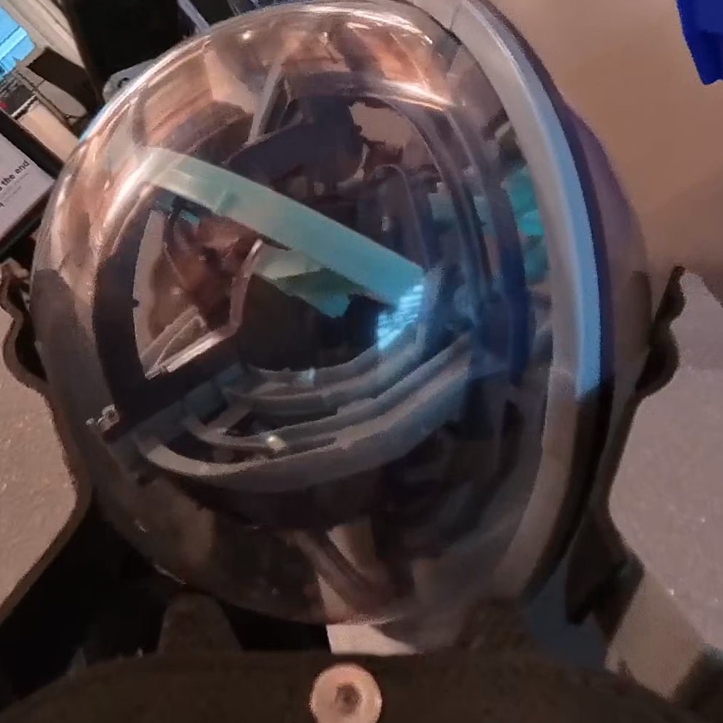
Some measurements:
From the camera, how far is pixel (x=375, y=30)? Tell me briefly.
=> About 112 mm from the camera.
From the camera, how far is pixel (x=684, y=184)? Tell me briefly.
=> About 228 mm from the camera.
From the camera, how far is pixel (x=44, y=536)? Tell me briefly.
=> About 69 mm from the camera.
From the camera, how far is pixel (x=135, y=4)? Tell me briefly.
=> About 219 mm from the camera.
From the camera, how far is pixel (x=632, y=485)? Tell me briefly.
=> About 78 mm from the camera.
From the camera, how far is pixel (x=83, y=41)? Tell me briefly.
=> About 224 mm from the camera.
Tell me how far into the scene pixel (x=231, y=699) sits, measured from the camera. Tell me briefly.
=> Depth: 53 mm.
